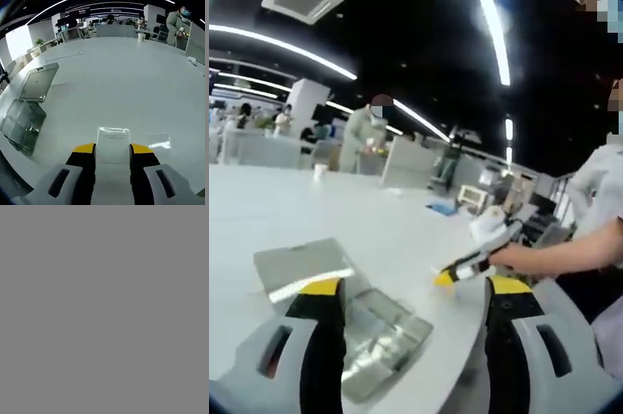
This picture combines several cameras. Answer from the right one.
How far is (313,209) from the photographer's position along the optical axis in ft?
1.843

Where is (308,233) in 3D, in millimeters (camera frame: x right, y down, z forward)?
(-278, 70, 415)

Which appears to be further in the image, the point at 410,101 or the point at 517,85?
the point at 410,101

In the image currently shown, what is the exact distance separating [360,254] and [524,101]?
3826 millimetres

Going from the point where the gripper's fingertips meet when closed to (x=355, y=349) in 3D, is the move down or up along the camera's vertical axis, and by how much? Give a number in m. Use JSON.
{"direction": "down", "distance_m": 0.116}

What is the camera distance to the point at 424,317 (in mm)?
294

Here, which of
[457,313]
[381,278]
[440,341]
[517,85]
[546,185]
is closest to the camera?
[440,341]

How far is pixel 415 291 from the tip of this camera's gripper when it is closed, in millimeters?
268

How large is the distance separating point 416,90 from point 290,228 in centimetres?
450.1

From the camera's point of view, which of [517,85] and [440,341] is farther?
[517,85]

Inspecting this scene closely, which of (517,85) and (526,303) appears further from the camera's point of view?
(517,85)

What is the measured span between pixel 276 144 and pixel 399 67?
3.354 metres

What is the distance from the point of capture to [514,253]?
0.979 feet

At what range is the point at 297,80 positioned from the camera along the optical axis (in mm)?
3604

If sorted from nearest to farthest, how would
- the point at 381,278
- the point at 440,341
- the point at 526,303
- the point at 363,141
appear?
the point at 526,303, the point at 440,341, the point at 381,278, the point at 363,141

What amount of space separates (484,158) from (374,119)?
4.630 m

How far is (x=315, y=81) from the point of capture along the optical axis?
12.192 feet

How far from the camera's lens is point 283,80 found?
3478mm

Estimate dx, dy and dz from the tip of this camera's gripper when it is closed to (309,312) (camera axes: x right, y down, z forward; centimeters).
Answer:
(-4.4, 0.4, -6.0)

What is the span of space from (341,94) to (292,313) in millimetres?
6229

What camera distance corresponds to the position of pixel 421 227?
2.524 feet

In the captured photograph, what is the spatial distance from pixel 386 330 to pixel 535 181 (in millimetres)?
6302

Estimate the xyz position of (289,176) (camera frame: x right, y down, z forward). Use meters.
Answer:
(-0.679, -0.159, 0.800)

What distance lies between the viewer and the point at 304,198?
0.624m

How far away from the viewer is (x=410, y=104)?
14.793ft

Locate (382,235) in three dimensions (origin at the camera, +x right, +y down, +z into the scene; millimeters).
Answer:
(-105, 89, 574)

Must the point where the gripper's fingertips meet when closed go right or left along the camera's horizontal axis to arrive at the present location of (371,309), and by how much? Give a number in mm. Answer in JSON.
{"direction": "left", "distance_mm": 55}
